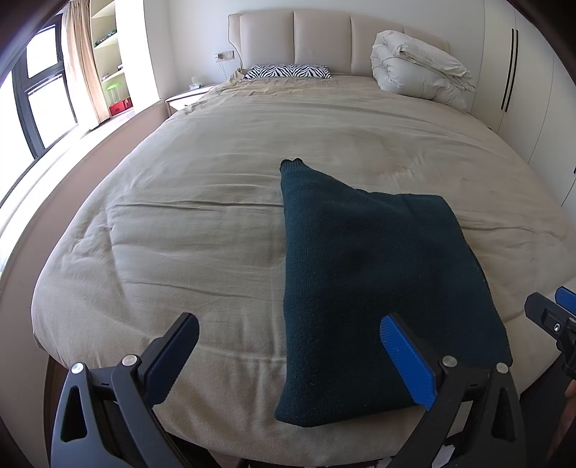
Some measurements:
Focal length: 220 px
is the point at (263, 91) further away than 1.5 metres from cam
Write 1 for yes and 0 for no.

0

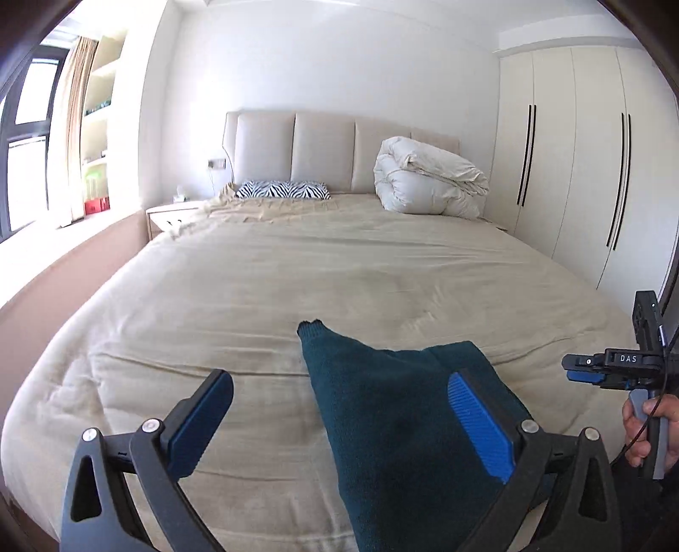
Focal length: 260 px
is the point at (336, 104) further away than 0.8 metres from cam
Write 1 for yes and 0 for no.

1

